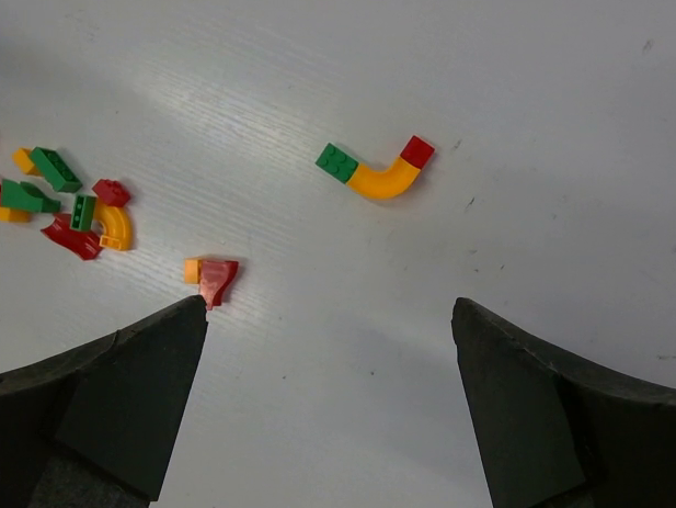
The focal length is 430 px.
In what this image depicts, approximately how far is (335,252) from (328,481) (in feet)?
0.50

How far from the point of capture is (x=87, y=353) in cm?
9.3

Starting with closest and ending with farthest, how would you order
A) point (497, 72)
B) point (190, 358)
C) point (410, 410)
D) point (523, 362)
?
point (523, 362) → point (190, 358) → point (497, 72) → point (410, 410)

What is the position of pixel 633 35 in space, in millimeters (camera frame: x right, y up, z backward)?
(171, 126, -243)

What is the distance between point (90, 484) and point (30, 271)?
28.5 cm

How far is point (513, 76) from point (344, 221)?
133mm

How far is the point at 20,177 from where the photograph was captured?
30.3cm

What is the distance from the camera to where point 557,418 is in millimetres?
77

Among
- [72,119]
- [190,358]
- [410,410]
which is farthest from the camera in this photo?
[72,119]

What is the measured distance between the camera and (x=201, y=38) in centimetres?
27.9

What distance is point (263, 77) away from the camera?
0.901 feet

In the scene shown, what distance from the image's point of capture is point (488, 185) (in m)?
0.26

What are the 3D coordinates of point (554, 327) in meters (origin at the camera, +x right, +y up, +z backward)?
(0.132, -0.045, -0.259)

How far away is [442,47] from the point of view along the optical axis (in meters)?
0.26

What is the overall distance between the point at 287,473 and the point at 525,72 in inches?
11.68

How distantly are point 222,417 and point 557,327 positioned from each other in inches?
8.86

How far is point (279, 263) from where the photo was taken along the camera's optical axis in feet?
0.92

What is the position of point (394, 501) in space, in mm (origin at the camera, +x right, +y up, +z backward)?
(37, -163, -280)

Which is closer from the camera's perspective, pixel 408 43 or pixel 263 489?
pixel 408 43

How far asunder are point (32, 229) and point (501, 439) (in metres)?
0.33

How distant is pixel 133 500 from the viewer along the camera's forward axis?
100 millimetres

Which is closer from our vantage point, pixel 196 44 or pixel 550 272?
pixel 550 272

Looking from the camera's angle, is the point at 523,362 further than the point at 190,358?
No
